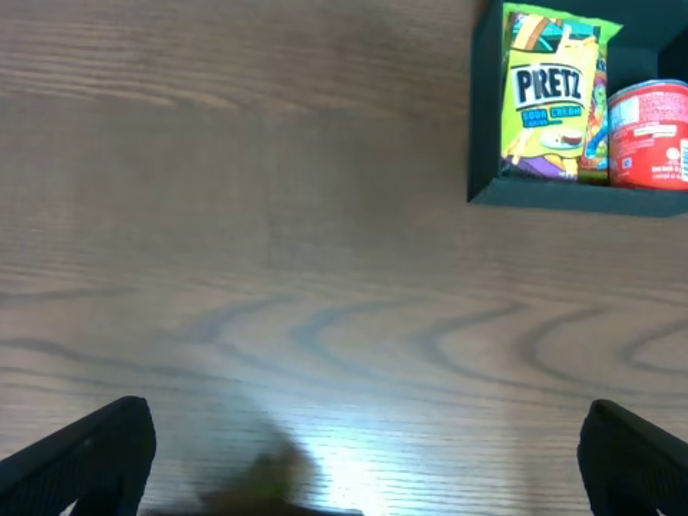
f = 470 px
1. How should I move — left/right, up/down — so the gripper aims at the can at column 651, row 108? I need it in cm. Digits only. Use signs: + is right and down.
(25, -1)
2. Ignoring left-right and up-down, how far ahead of the fingers along the gripper's pointing direction is the can at column 651, row 108? I need it in cm. Digits only.
35
